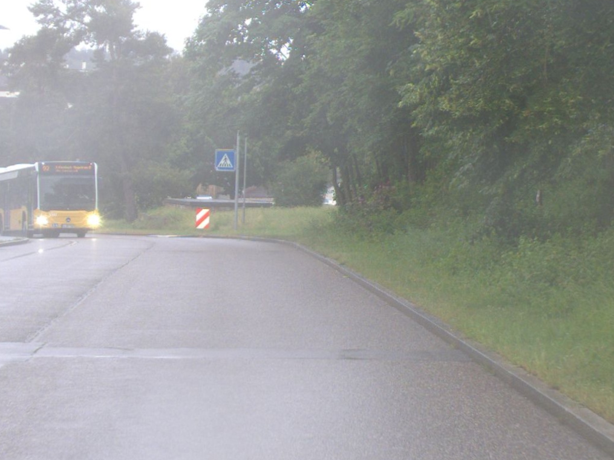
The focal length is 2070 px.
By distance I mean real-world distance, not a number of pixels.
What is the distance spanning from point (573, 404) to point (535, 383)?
144cm

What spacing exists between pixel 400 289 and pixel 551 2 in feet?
19.9

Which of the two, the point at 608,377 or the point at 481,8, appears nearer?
the point at 608,377

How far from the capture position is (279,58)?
6322cm

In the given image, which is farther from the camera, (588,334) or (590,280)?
(590,280)

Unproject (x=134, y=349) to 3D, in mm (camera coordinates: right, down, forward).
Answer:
(-1384, 951, 16616)

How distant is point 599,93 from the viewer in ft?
69.5

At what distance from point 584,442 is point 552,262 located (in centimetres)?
1334

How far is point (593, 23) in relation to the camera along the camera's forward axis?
68.9ft

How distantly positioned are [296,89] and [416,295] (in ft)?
136

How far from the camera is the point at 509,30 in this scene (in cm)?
2086

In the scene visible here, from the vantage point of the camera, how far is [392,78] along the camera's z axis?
1598 inches

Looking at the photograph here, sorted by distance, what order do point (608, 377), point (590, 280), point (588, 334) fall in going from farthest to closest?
point (590, 280)
point (588, 334)
point (608, 377)

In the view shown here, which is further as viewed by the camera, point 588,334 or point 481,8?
point 481,8

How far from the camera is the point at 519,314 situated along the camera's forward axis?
61.6 ft

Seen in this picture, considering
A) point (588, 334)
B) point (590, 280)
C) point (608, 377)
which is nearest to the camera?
point (608, 377)

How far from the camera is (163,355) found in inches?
635

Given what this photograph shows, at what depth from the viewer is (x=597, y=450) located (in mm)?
10910

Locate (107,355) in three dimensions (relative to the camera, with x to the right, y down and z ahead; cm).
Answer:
(-155, 96, 1603)

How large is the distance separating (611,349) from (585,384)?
1683mm

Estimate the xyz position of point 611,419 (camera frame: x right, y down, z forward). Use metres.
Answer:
(1.68, 1.04, 11.50)

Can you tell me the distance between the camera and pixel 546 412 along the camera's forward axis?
41.0ft

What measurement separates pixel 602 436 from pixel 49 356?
580 cm
